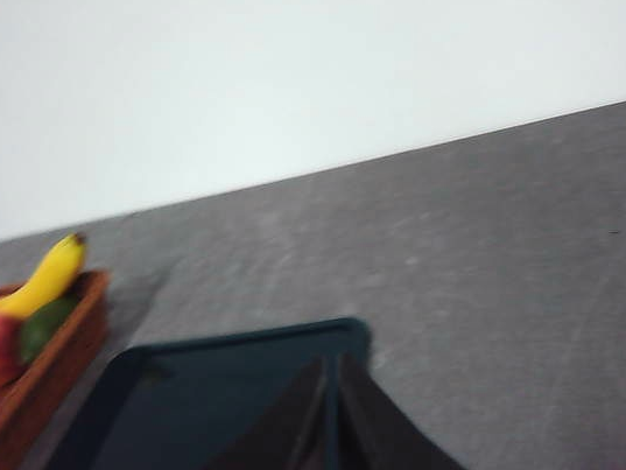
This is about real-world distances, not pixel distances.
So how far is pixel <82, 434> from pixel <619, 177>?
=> roughly 22.7 inches
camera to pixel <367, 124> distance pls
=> It's about 29.5 inches away.
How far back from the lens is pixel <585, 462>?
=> It's roughly 12.2 inches from the lens.
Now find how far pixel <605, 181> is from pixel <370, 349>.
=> Estimated: 12.5 inches.
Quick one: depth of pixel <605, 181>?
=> The camera is 21.5 inches from pixel <605, 181>.
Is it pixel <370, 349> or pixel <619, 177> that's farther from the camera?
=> Pixel <619, 177>, by depth.
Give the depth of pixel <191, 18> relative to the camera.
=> It's about 28.0 inches away.
